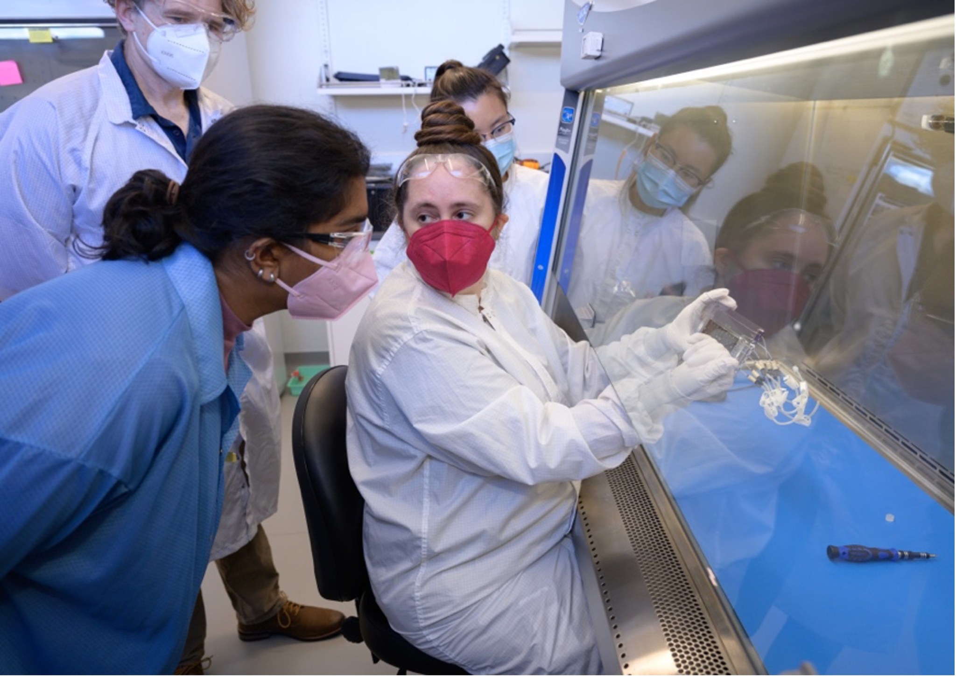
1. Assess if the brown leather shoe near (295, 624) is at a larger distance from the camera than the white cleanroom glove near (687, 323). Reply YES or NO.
YES.
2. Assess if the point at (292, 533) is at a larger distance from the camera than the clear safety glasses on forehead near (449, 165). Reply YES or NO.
YES.
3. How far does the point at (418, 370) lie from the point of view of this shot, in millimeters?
Maybe 1210 mm.
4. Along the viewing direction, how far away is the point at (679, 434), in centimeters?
Roughly 112.8 cm.
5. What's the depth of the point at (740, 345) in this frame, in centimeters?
I'd say 106.4 cm.
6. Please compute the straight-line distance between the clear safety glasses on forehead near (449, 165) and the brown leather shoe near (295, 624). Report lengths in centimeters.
137.9 cm
